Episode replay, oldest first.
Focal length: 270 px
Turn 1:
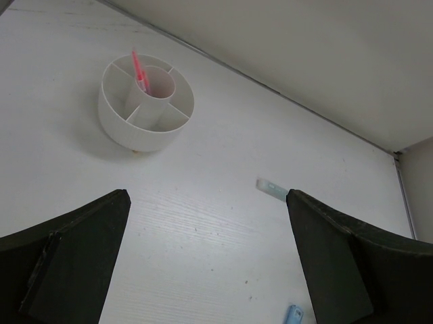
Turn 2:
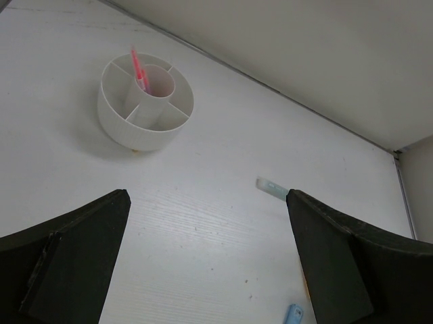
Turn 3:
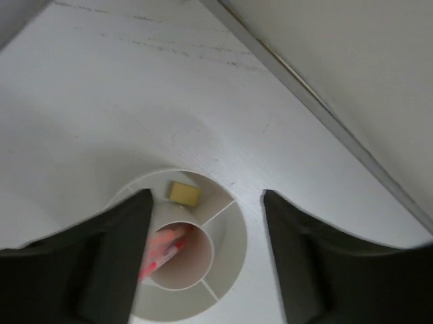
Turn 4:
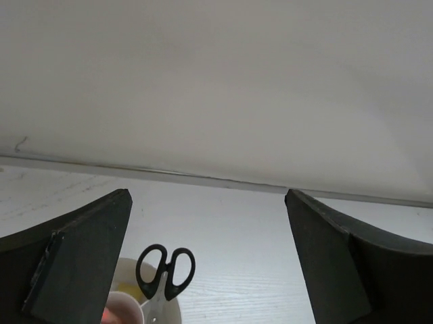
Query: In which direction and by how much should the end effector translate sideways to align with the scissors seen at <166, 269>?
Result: The horizontal offset in the image from the tool tip to the scissors seen at <166, 269> is 54 millimeters left.
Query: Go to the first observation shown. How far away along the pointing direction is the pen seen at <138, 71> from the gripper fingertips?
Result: The gripper's remaining advance to be level with the pen seen at <138, 71> is 267 millimeters.
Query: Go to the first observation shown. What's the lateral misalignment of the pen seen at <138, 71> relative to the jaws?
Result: The horizontal offset in the image from the tool tip to the pen seen at <138, 71> is 109 millimeters left.
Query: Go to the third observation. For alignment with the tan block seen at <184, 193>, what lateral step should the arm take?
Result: To be in line with the tan block seen at <184, 193>, the fingertips should slide 33 millimeters left.
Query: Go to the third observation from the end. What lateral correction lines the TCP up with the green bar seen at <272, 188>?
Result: Measured sideways from the fingers, the position of the green bar seen at <272, 188> is 123 millimeters right.
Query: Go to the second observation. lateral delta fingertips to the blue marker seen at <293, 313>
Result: Seen from the wrist camera, the blue marker seen at <293, 313> is offset from the fingertips by 142 millimeters right.
